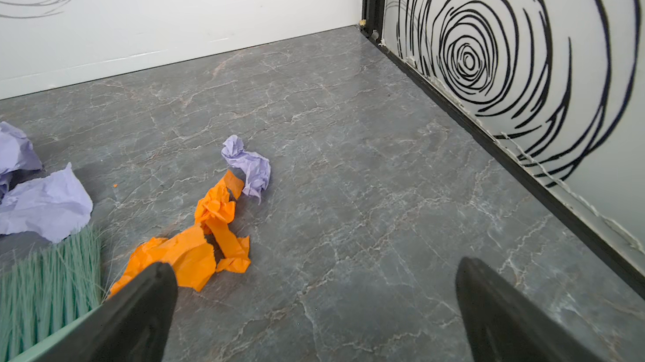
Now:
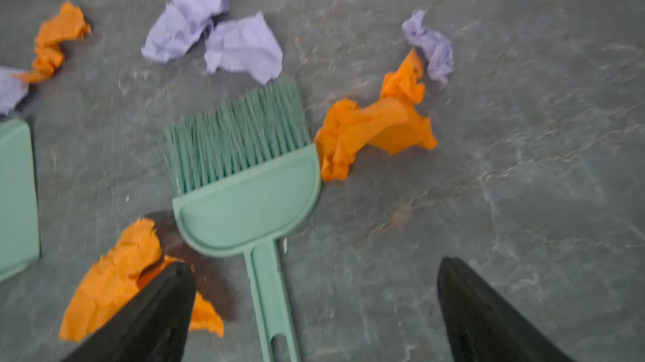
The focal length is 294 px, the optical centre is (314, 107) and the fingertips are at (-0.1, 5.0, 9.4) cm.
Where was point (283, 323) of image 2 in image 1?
out of view
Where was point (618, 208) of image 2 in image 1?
[427, 285]
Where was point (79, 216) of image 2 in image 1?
out of view
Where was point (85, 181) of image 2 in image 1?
out of view
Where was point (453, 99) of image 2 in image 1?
[274, 213]
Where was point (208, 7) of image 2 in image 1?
[0, 166]
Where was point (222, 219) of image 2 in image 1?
out of view
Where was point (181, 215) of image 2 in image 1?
out of view
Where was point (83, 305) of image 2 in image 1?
out of view
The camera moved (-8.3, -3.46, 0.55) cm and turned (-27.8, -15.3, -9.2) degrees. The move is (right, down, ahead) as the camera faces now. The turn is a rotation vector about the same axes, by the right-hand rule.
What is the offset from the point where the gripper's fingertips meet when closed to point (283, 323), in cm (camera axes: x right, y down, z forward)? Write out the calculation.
Same point in image 1: out of view, so can't triangulate
Estimated depth ≈ 19.3 cm
Right of the camera ≈ -2.0 cm
Down from the camera ≈ 13.3 cm
Offset = (right, down, depth) - fingertips = (-2.0, 13.3, 19.3) - (-0.1, 5.0, 9.4) = (-1.9, 8.3, 9.9) cm
Between the fingers? no
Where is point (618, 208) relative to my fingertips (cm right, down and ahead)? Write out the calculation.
Same point in image 1: (427, 285)
Lens distortion: small
Without the rotation = (427, 285) rotated by (27.8, 15.3, 9.2) degrees = (481, 155)
Disparity in x = 481 - 618 = -137 px
Pixels from centre = 481 - 314 = 167 px
Depth = (focal length · move right - pixels from centre · move ahead) / disparity = (294 · (-8.3) - 167 · 0.55) / (-137) = (-2440.2 - 91.85) / (-137) = -2532.05 / (-137) = 18.5 cm
Right of the camera ≈ 19.2 cm
Down from the camera ≈ 6.0 cm
Offset = (right, down, depth) - fingertips = (19.2, 6.0, 18.5) - (-0.1, 5.0, 9.4) = (19.3, 1.0, 9.1) cm
Between the fingers? no
